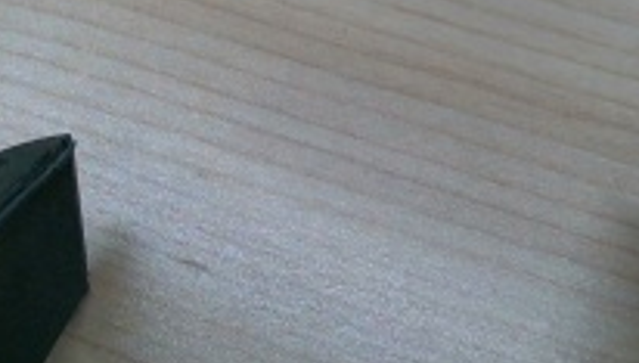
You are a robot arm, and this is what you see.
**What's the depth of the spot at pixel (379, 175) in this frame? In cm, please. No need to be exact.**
roughly 11 cm

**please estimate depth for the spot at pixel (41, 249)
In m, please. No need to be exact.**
roughly 0.08 m

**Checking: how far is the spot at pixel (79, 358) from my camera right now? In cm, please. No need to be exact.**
roughly 10 cm

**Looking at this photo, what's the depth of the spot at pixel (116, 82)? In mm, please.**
roughly 117 mm

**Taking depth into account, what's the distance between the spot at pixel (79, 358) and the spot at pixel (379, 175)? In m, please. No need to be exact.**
roughly 0.05 m

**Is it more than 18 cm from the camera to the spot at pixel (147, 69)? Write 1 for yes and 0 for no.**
0

